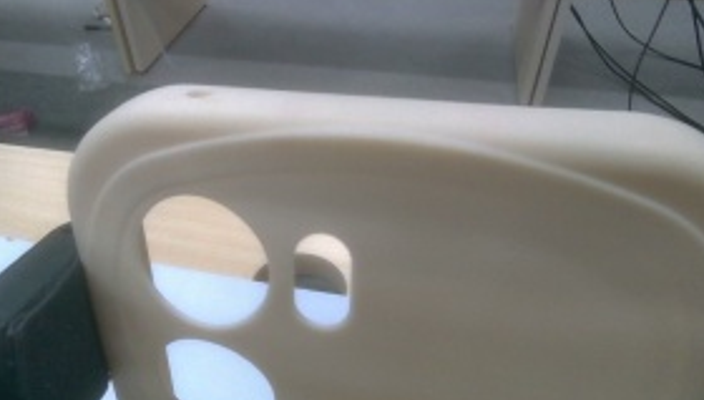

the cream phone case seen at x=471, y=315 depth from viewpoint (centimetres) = 7
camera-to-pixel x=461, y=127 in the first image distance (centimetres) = 6
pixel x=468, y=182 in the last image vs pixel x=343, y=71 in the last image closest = pixel x=468, y=182 in the last image
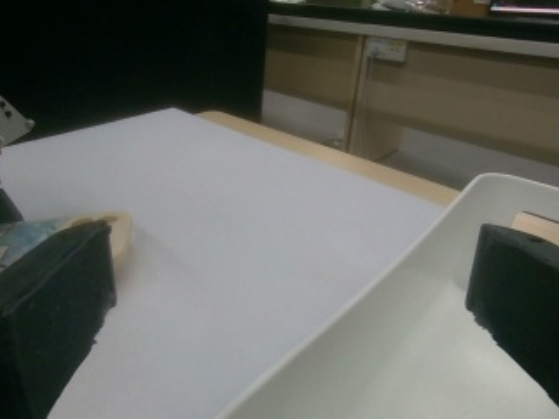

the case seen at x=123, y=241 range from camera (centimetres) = 31
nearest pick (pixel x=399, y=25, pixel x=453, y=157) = pixel x=399, y=25
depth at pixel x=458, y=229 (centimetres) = 26
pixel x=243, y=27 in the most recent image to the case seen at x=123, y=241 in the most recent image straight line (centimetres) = 135
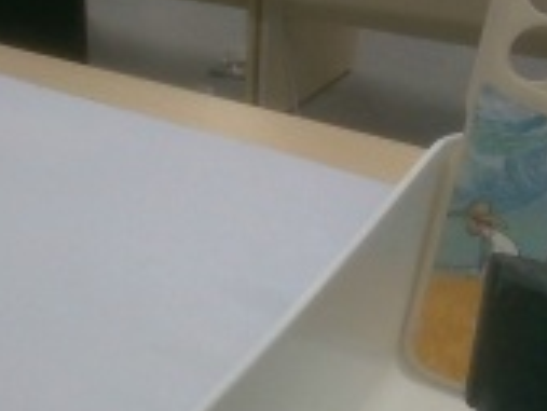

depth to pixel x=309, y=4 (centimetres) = 180
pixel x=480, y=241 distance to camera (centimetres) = 28
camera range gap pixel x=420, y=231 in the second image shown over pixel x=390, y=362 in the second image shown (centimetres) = 14
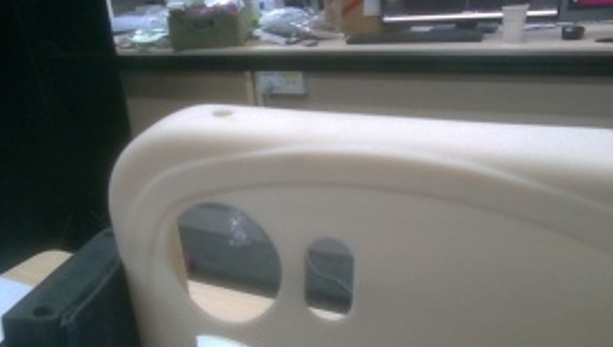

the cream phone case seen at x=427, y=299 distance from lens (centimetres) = 7
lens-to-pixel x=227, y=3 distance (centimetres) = 189
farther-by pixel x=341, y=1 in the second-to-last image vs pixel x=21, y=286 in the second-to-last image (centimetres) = 142
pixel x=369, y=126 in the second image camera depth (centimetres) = 191
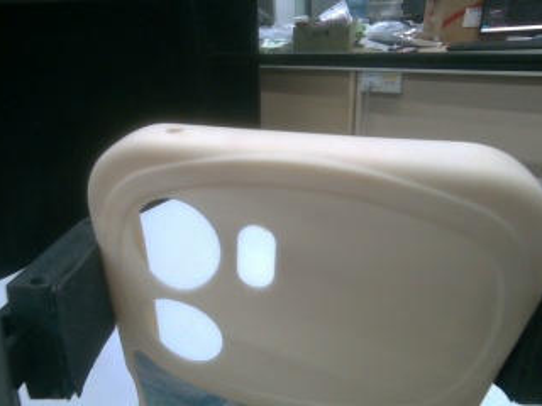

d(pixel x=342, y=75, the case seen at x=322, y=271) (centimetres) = 174
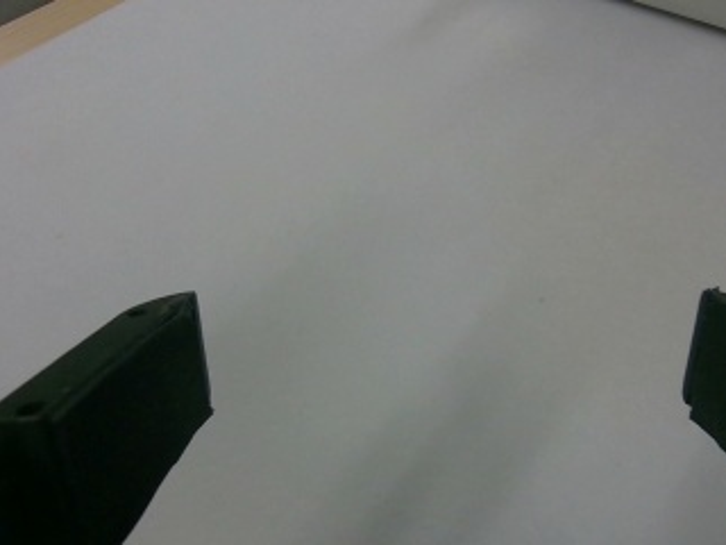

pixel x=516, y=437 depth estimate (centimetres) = 17
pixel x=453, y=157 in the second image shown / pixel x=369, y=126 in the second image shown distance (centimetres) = 55
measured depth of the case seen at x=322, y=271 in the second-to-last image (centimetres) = 7
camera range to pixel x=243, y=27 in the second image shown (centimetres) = 145
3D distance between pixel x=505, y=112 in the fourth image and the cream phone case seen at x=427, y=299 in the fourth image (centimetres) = 152
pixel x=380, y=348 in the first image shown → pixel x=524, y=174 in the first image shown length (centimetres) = 3
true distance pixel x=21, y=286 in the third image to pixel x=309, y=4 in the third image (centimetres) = 157
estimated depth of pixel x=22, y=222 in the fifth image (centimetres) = 101
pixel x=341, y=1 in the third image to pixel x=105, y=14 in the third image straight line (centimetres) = 141
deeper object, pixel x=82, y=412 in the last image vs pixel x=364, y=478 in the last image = pixel x=364, y=478 in the last image
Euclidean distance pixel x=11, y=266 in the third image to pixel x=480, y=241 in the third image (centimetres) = 23
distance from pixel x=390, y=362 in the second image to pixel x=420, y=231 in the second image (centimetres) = 18
